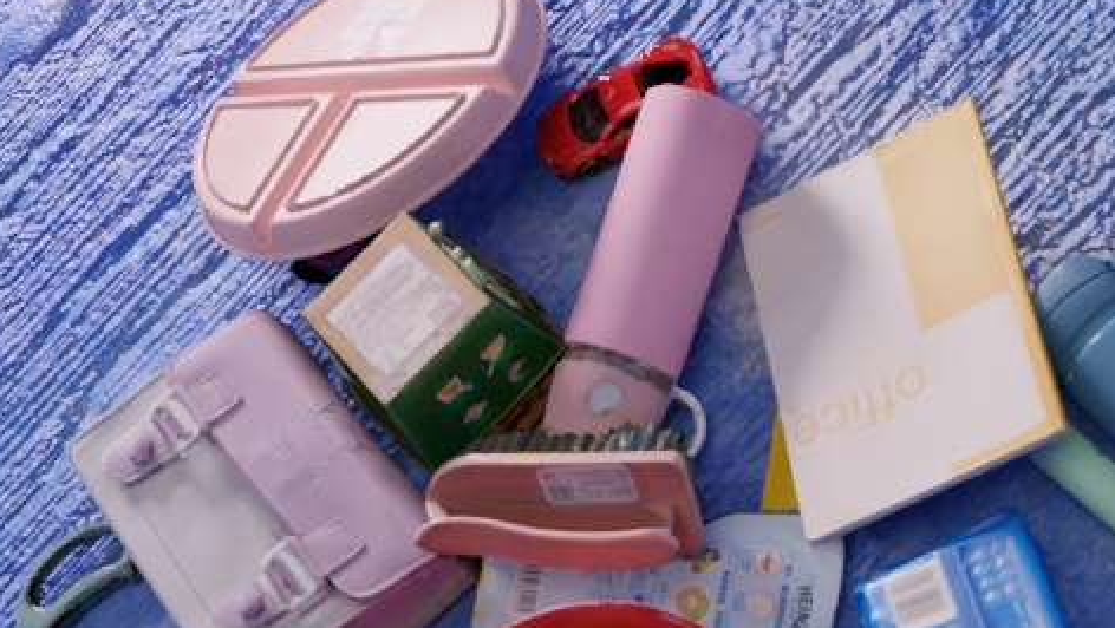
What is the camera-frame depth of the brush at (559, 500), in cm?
109.6
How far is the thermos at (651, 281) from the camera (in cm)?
114.8
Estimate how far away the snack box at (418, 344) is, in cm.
116.1
